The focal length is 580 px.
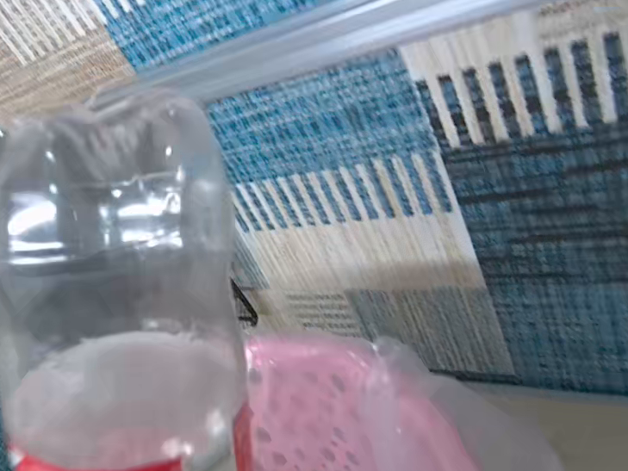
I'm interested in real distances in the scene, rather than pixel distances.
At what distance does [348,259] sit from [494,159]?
16.6 centimetres

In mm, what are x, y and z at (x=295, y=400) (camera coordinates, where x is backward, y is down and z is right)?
(-421, 108, -16)

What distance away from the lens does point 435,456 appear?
312 mm

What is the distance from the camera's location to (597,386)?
616mm

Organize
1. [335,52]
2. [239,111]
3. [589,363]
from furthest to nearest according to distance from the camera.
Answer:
1. [589,363]
2. [239,111]
3. [335,52]

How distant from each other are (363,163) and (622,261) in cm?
18.9

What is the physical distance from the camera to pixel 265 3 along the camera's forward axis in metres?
0.432

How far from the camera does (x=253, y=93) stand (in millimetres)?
496

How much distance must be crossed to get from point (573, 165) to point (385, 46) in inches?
5.97

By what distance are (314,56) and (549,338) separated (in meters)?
0.323

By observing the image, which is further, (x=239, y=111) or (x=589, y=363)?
(x=589, y=363)

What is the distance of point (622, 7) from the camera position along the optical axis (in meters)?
0.397

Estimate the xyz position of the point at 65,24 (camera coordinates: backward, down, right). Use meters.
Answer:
(-0.476, -0.176, -0.214)

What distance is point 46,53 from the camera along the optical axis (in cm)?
50.4

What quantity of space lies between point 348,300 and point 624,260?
0.738 ft

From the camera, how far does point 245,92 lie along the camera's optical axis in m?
0.498

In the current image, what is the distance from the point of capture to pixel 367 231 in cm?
57.1

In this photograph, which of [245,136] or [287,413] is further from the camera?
[245,136]

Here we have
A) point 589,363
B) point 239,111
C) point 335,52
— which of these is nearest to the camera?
point 335,52

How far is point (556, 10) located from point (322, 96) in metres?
0.151

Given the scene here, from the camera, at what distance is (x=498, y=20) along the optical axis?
1.366 ft

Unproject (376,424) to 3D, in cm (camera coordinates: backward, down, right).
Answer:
(-36.4, 10.2, 3.1)
